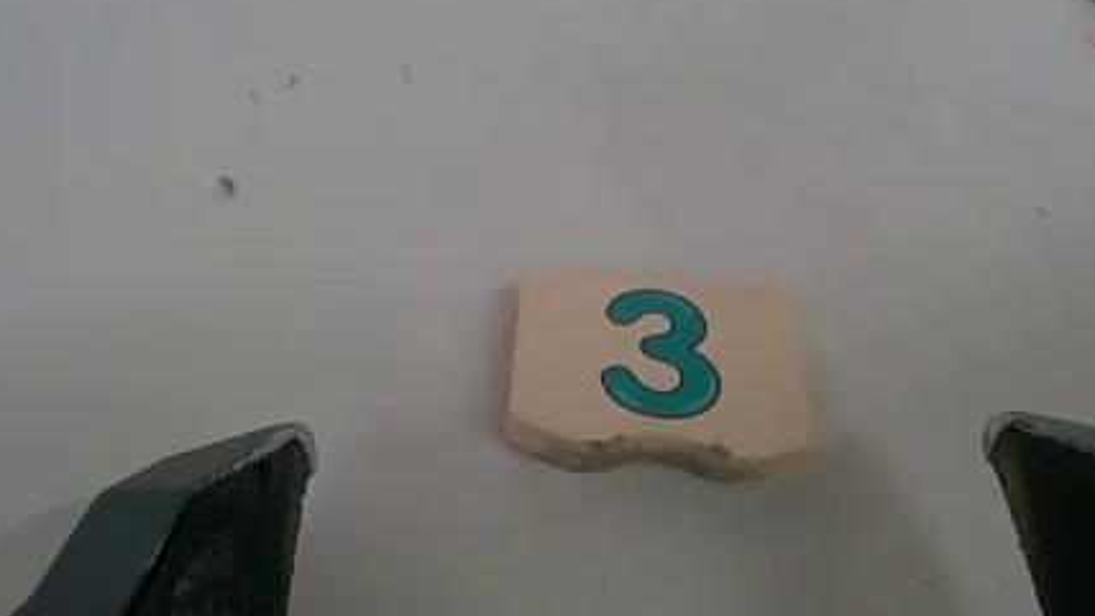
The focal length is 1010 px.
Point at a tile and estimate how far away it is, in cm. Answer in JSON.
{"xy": [638, 369], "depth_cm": 12.1}
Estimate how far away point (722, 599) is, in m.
0.11
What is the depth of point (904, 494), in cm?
12.0
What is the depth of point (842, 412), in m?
0.13
